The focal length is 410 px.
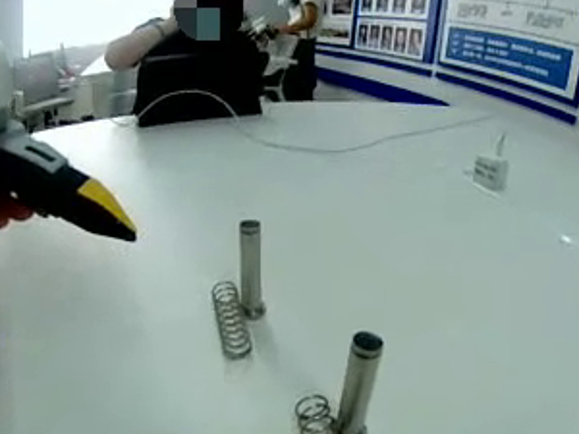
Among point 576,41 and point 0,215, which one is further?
point 576,41

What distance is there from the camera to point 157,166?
472 mm

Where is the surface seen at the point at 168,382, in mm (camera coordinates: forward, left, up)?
(182, 61, -80)

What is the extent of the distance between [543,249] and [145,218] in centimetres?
36.6

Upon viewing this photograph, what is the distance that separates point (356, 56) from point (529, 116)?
199.6cm

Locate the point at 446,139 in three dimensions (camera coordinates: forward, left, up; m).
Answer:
(0.674, -0.274, 0.143)

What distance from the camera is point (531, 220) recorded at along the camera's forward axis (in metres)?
0.387

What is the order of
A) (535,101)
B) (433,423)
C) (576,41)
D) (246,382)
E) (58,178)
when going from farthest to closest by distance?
(535,101) > (576,41) > (58,178) > (246,382) > (433,423)

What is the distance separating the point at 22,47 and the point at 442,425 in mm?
4846

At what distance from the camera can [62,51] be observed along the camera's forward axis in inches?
144.35

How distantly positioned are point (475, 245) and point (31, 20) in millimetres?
4750

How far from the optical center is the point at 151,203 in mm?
373

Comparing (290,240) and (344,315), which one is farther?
(290,240)

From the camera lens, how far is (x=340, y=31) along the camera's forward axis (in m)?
3.843

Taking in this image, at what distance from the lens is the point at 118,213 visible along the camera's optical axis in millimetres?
231

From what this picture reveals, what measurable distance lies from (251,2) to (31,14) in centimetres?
250.8

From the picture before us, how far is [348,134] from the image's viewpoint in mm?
646

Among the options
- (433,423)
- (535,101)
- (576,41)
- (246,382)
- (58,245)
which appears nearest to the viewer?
(433,423)

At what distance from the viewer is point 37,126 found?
3.525 metres

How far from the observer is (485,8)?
2200 mm

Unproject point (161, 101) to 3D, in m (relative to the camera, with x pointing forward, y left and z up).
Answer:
(0.657, 0.221, 0.202)

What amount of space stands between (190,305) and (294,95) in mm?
2387

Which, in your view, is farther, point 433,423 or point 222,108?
point 222,108
